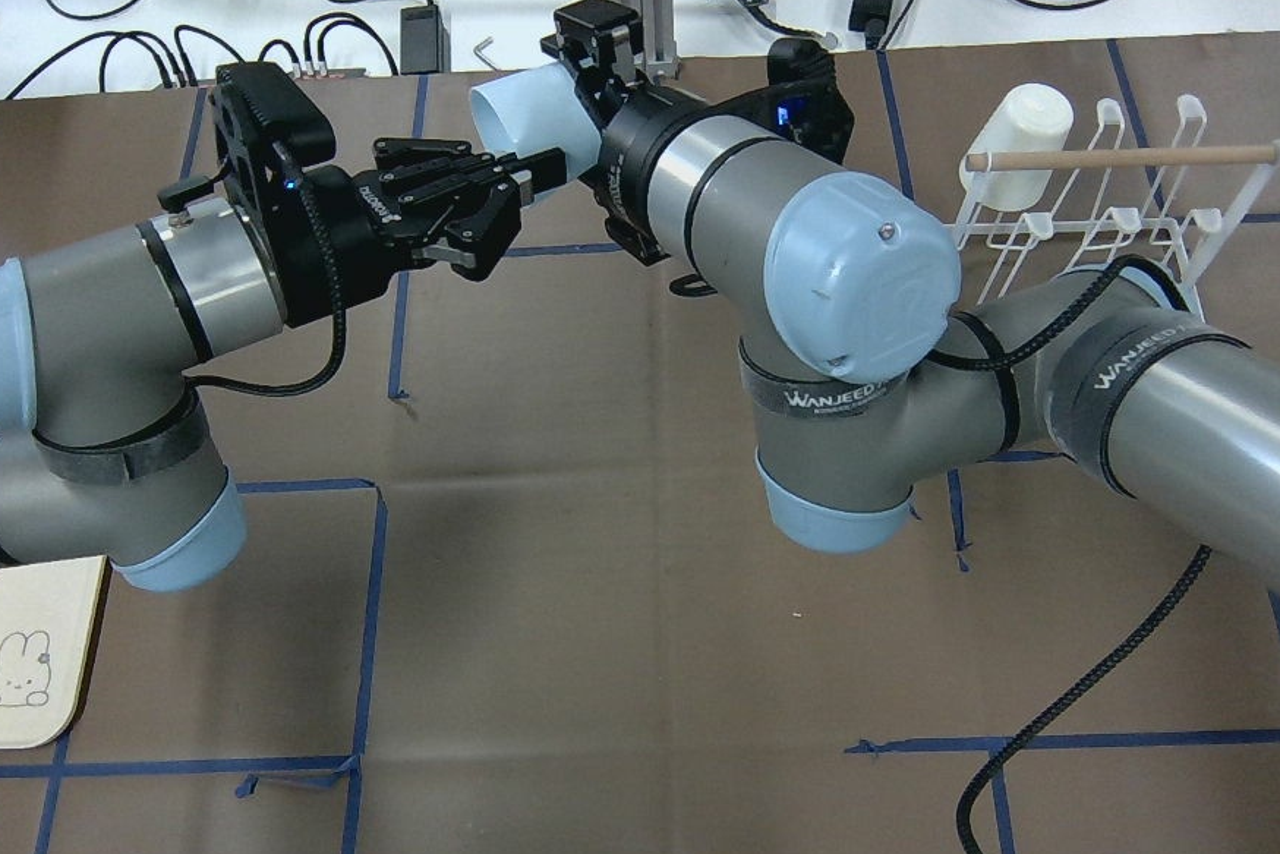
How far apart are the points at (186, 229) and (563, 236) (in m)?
0.52
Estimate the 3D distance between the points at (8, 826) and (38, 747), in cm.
6.1
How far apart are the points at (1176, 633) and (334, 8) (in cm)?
112.9
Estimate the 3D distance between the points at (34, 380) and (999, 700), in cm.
67.5
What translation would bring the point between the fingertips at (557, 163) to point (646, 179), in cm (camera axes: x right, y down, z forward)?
5.3, 4.0, -9.9
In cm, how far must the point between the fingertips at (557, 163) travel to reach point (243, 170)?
19.0
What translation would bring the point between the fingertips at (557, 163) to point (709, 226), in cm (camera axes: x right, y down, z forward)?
8.0, 7.8, -15.8
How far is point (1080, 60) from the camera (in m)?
1.04
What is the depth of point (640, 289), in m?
0.96
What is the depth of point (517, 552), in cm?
86.2
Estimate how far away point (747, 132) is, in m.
0.47
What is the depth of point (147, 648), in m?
0.85
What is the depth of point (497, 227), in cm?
55.6
